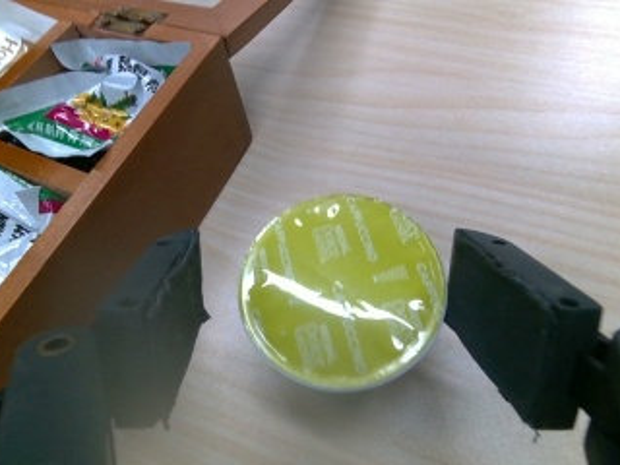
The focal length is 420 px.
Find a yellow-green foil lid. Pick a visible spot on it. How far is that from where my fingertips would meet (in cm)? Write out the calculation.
Where the fingertips would meet: pixel (321, 256), depth: about 11.2 cm
Yellow-green foil lid: pixel (340, 291), depth: about 8.9 cm
Forward = object depth - fingertip depth = 8.9 - 11.2 = -2.3 cm
Right of the fingertips: about 0.2 cm
Down from the fingertips: about 0.6 cm
Total distance = sqrt(forward^2 + right^2 + down^2) = sqrt((-2.3)^2 + 0.2^2 + 0.6^2) = 2.4 cm
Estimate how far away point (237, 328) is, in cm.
14.5
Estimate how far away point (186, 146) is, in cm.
14.3
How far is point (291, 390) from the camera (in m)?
0.13
